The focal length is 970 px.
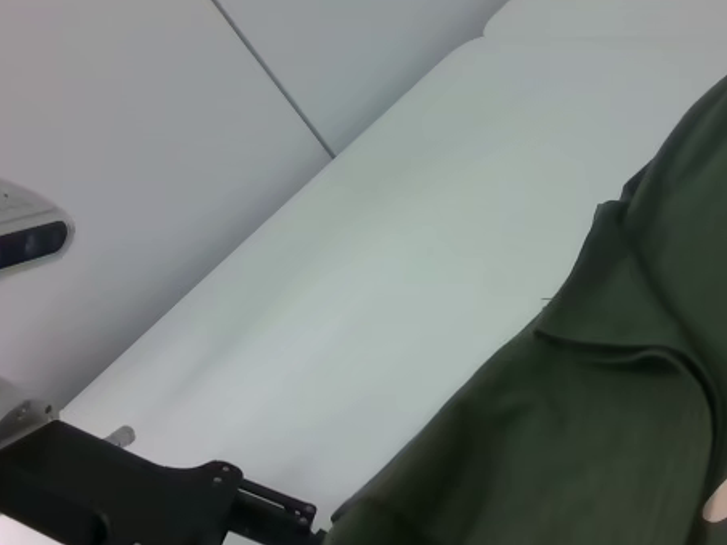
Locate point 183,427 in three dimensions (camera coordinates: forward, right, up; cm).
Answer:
(62.5, -11.5, -9.9)

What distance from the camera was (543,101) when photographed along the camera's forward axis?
2.148 feet

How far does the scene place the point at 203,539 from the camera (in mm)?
395

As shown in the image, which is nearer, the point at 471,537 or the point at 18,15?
the point at 471,537

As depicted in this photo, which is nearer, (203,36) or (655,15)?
(655,15)

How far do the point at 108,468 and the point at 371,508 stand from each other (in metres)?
0.113

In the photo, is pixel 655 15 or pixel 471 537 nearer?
pixel 471 537

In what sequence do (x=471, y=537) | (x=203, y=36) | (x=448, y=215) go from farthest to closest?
(x=203, y=36) > (x=448, y=215) > (x=471, y=537)

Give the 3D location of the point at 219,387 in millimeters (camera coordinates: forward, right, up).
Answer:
(637, -94, -75)

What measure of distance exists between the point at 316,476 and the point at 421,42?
45.4 cm

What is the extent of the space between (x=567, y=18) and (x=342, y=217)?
227mm

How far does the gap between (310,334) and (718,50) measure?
11.72 inches

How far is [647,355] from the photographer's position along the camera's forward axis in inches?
15.89

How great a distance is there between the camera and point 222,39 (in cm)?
75.7

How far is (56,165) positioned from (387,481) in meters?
0.418

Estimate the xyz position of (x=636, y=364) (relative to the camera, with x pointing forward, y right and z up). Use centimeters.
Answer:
(41.2, 11.6, -3.9)

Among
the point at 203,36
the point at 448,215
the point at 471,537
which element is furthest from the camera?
the point at 203,36

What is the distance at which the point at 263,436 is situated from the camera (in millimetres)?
560

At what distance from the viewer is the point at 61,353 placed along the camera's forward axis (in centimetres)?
78.4

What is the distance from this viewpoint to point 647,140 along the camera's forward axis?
544mm

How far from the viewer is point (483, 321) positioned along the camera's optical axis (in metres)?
0.512

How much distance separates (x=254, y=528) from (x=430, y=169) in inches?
12.94

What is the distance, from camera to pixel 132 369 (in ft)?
2.425
